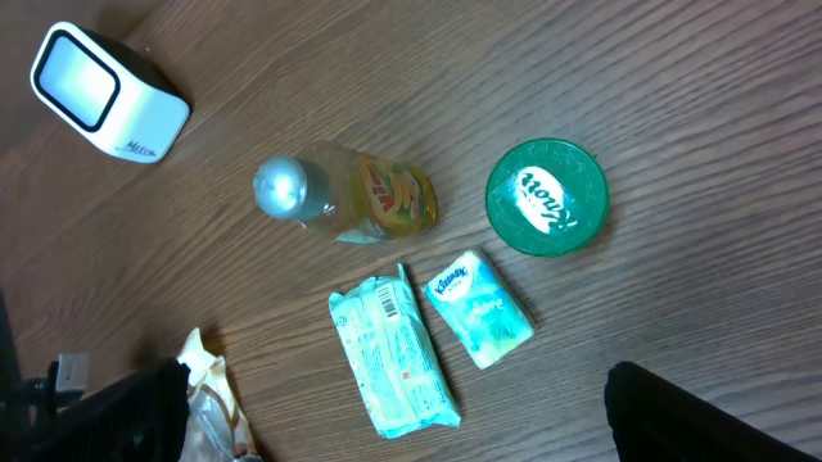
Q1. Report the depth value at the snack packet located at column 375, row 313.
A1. 34.1 centimeters

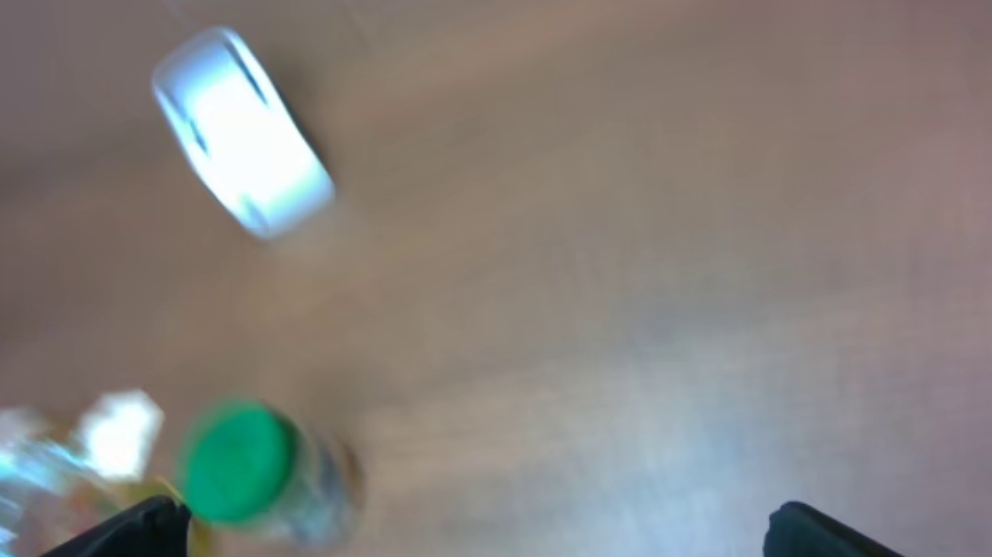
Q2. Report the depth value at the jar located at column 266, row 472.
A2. 30.9 centimeters

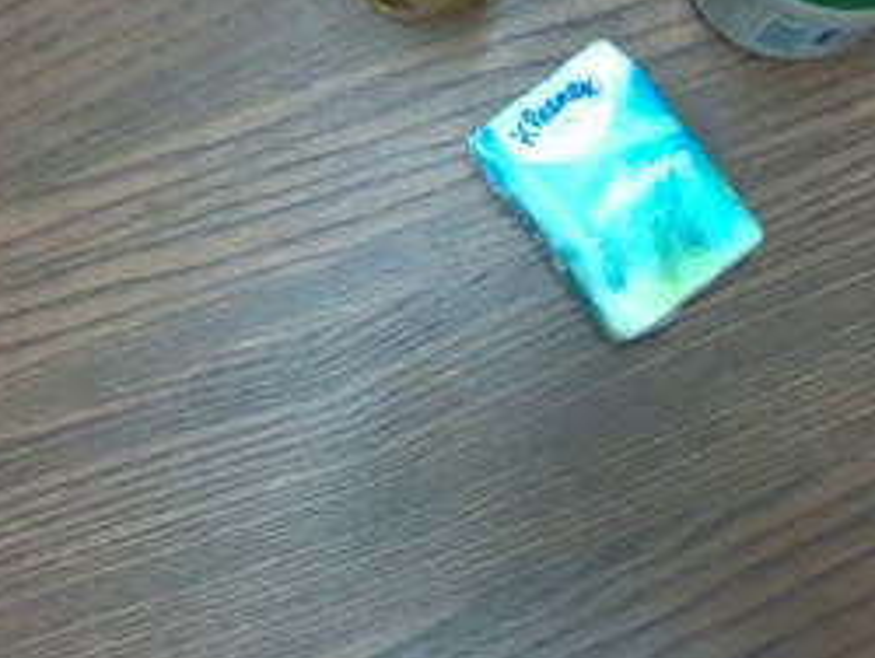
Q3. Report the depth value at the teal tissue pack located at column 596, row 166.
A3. 32.1 centimeters

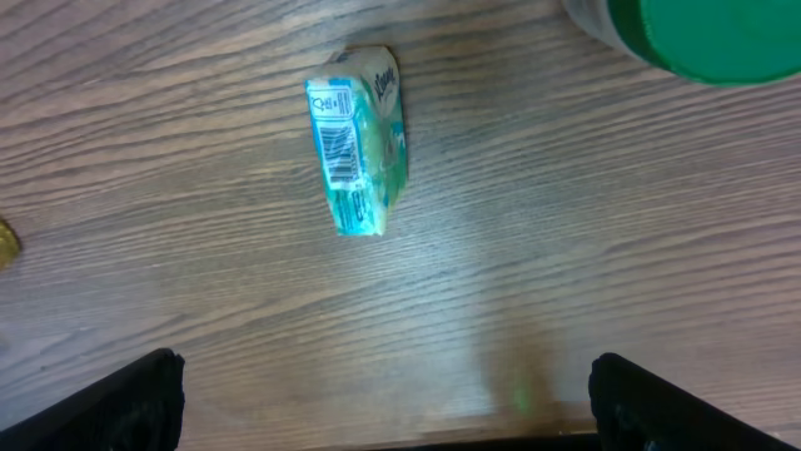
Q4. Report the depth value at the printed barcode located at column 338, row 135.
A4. 16.0 centimeters

